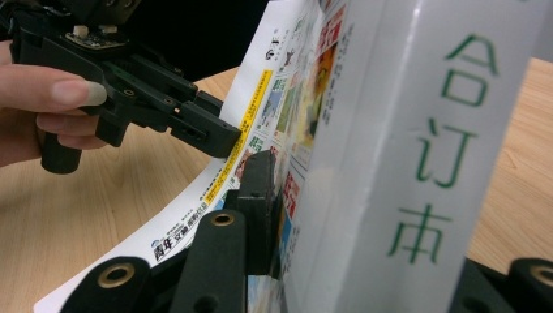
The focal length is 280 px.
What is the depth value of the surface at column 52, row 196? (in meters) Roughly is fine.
About 0.26 m

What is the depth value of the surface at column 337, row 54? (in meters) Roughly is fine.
About 0.07 m

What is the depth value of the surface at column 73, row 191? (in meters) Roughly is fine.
About 0.26 m

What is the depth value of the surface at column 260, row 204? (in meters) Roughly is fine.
About 0.09 m

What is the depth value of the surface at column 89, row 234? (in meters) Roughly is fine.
About 0.22 m

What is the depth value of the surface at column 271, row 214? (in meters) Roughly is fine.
About 0.10 m

